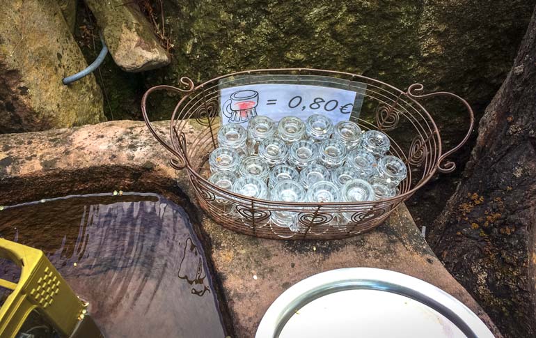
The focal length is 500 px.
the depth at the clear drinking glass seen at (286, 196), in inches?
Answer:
28.2 in
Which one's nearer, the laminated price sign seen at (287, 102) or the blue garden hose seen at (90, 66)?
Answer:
the laminated price sign
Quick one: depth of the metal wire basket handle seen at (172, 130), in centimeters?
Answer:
75.7 cm
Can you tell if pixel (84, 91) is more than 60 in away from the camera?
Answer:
no
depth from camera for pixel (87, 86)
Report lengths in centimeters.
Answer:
93.6 cm
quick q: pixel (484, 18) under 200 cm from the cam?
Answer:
yes
